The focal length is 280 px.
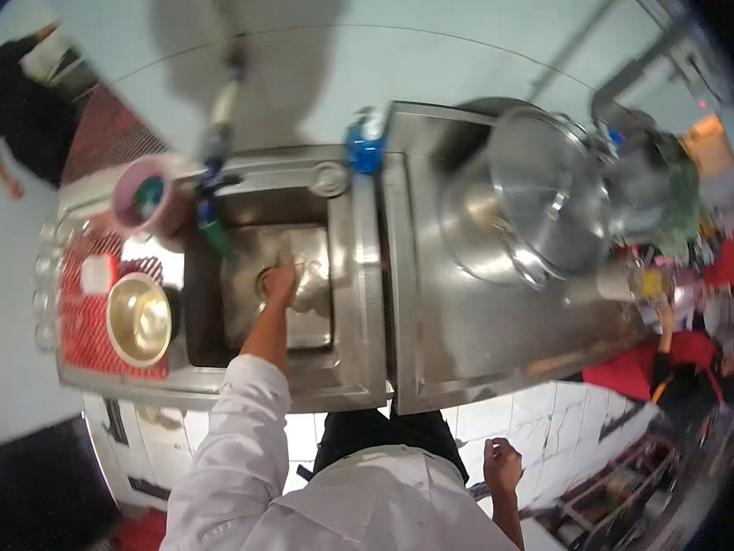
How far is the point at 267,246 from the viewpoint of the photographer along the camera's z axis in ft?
3.347

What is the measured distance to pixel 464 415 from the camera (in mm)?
1419

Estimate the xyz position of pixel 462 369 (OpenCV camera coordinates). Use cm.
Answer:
(21.8, 21.1, 59.2)

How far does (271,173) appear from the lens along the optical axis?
0.568 metres

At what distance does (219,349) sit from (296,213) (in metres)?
0.662

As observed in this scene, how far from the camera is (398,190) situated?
586mm

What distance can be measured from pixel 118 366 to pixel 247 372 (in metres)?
0.463

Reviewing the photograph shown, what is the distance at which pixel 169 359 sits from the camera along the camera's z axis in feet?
1.668

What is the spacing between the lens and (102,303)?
0.491 m

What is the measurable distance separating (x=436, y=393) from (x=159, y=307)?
2.115 ft

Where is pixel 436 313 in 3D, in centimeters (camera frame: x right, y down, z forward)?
(14.7, 7.9, 58.0)

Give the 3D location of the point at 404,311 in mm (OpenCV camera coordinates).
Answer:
(75, 72, 567)

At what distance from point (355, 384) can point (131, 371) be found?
561 mm

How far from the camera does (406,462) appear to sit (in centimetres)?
35.0

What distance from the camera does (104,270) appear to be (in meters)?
0.427

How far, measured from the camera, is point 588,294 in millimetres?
627
